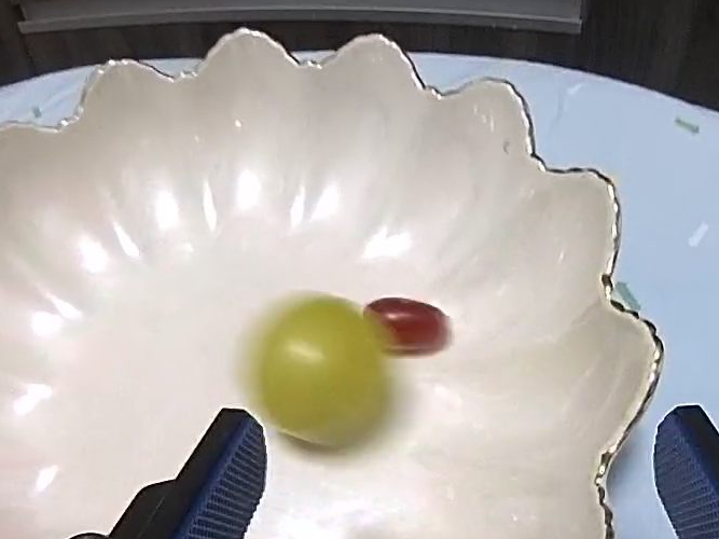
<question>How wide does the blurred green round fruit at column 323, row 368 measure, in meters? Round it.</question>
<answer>Roughly 0.05 meters.</answer>
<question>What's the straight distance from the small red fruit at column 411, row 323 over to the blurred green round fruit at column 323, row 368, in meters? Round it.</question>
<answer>Roughly 0.05 meters.</answer>
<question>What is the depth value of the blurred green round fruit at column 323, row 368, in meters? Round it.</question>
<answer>Roughly 0.20 meters.</answer>
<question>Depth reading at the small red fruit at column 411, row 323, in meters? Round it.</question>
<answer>Roughly 0.24 meters.</answer>
